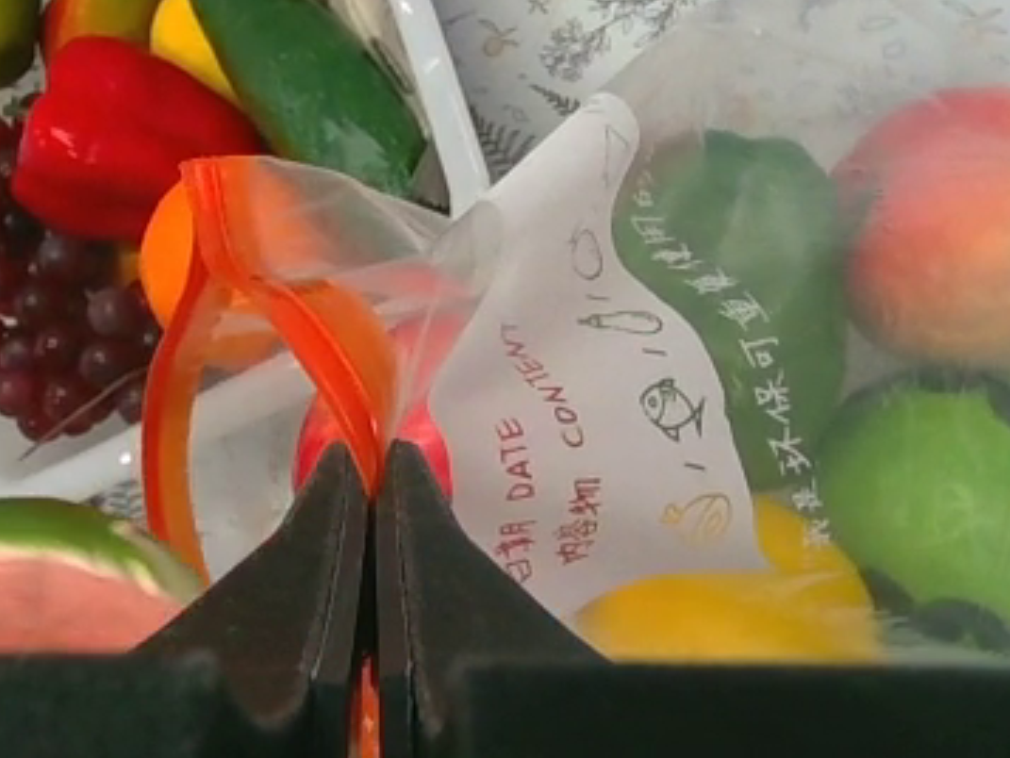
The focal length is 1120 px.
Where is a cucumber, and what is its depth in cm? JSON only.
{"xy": [312, 89], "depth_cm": 37.5}
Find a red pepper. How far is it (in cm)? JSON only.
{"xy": [117, 117], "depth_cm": 41.8}
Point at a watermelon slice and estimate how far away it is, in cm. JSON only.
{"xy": [4, 575], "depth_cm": 17.2}
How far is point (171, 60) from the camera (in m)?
0.450
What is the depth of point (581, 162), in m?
0.205
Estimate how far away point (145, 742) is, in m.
0.032
